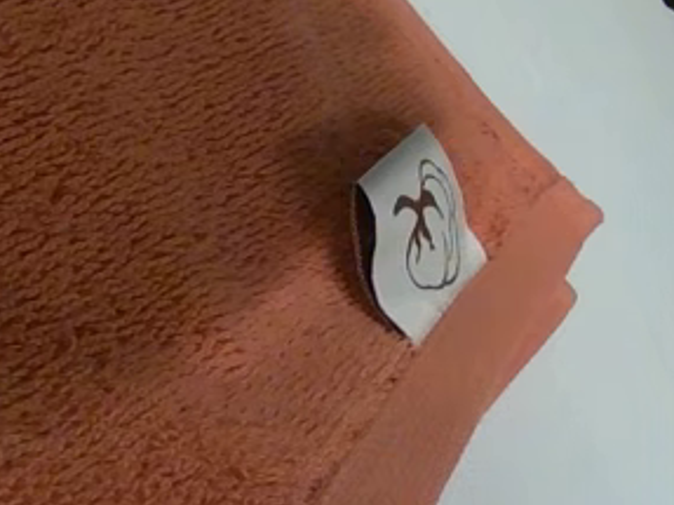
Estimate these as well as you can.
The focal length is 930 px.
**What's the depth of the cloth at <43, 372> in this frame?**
~0.119 meters

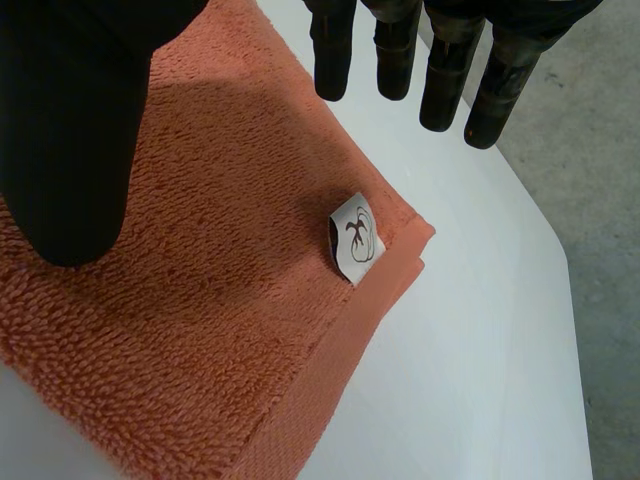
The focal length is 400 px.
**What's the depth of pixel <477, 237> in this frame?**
~0.344 meters

